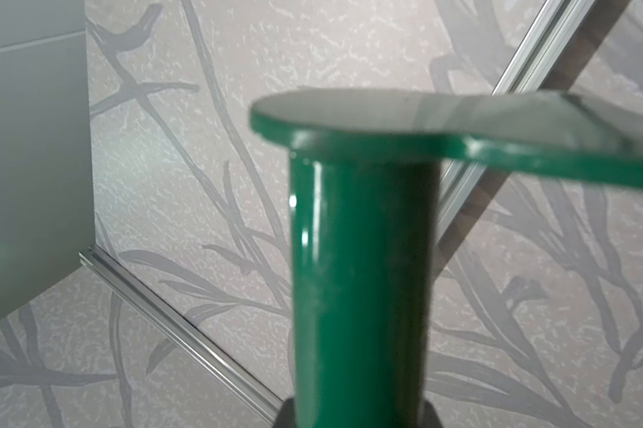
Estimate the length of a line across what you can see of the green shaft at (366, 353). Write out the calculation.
Real span ≈ 2.1 cm
Edges: (295, 351), (423, 356)
Span in the image = √((423 − 295)² + (356 − 351)²) = 128 px
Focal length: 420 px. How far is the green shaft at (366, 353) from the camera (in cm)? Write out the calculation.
Depth = focal length × real span ÷ span in the image = 420 × 2.1 ÷ 128 = 6.9 cm
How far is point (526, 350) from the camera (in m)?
0.487
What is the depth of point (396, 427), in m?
0.070
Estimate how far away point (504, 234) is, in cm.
44.2
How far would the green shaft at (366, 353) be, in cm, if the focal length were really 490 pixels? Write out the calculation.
Depth = focal length × real span ÷ span in the image = 490 × 2.1 ÷ 128 = 8.0 cm
